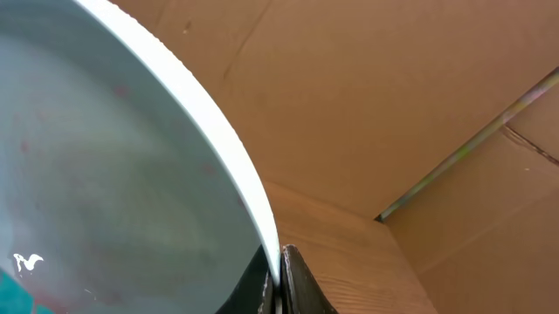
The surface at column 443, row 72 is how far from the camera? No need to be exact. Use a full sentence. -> The range from the camera to the surface at column 443, row 72 is 0.66 metres.
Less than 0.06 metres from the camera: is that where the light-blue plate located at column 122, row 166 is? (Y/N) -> N
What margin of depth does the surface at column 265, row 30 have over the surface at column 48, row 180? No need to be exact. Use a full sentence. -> From the camera, the surface at column 265, row 30 is more distant than the surface at column 48, row 180 by 0.38 metres.
